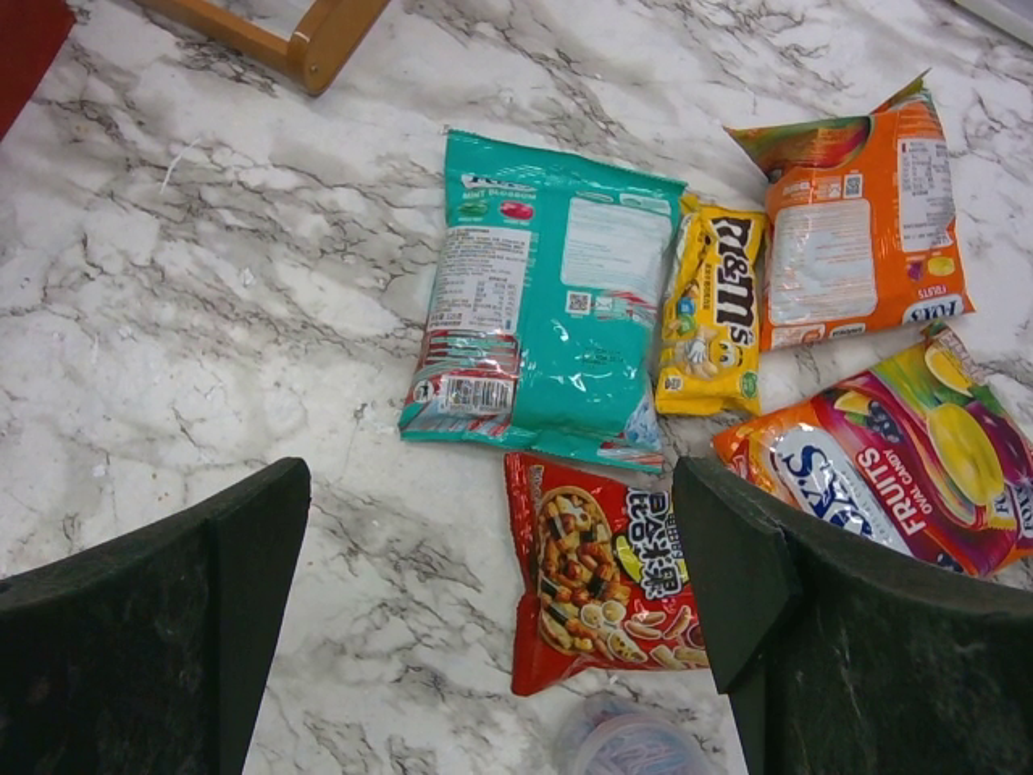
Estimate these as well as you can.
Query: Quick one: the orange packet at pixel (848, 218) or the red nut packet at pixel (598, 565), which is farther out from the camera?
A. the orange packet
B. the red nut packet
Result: A. the orange packet
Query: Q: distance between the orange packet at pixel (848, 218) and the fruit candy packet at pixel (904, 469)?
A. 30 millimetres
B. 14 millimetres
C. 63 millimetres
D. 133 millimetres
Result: D. 133 millimetres
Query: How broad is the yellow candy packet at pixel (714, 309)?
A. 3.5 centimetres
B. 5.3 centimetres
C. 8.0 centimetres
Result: B. 5.3 centimetres
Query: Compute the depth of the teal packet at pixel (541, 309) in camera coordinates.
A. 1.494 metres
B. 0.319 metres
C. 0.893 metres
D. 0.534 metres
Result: B. 0.319 metres
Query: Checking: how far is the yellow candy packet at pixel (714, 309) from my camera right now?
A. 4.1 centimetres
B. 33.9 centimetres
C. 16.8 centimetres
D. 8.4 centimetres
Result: B. 33.9 centimetres
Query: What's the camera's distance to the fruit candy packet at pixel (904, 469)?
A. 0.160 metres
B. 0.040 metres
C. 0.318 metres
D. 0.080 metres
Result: C. 0.318 metres
